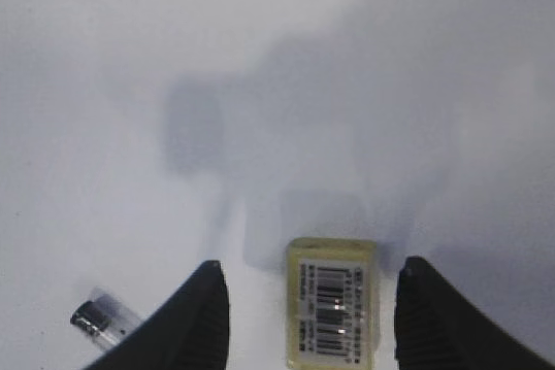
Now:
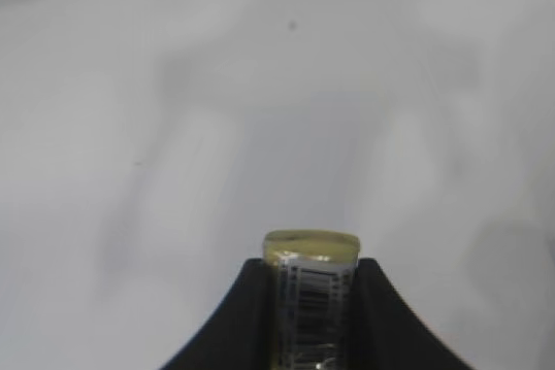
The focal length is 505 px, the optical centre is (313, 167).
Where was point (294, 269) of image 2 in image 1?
moved
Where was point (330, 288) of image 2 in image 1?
moved
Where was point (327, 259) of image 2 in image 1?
moved
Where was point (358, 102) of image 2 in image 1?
out of view
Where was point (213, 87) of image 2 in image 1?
out of view
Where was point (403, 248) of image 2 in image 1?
out of view
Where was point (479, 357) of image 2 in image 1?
out of view
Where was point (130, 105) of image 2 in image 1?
out of view
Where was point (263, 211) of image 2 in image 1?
out of view
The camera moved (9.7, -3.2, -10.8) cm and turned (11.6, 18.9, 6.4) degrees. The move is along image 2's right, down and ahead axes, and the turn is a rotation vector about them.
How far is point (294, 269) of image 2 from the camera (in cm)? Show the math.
Same point in image 1: it moved, so can't triangulate
Depth by eye ~ 10.6 cm
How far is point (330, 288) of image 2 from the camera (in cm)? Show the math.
Same point in image 1: it moved, so can't triangulate
Depth by eye ~ 10.7 cm
